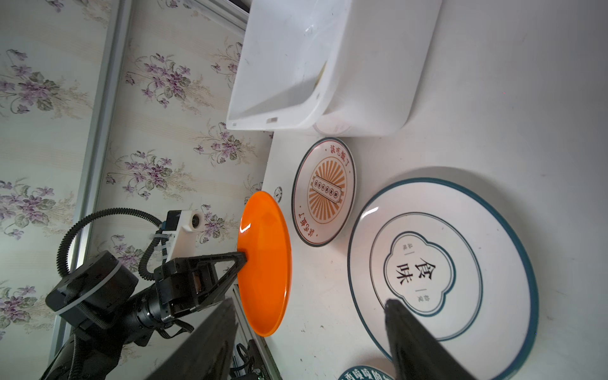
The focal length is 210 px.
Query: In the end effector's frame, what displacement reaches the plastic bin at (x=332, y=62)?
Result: The fingertips will meet the plastic bin at (x=332, y=62) after a gripper-frame move of 0.9 inches to the right, 3.7 inches up and 5.1 inches forward.
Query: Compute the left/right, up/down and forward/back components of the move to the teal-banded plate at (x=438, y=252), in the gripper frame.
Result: Shift 5.2 inches to the right, 2.4 inches down and 3.9 inches forward.
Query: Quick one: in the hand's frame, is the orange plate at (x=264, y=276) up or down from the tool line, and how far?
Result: The up/down offset of the orange plate at (x=264, y=276) from the tool axis, in the gripper's own frame, is 4.9 inches down.
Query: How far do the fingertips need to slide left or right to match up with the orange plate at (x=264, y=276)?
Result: Roughly 2.0 inches to the left.
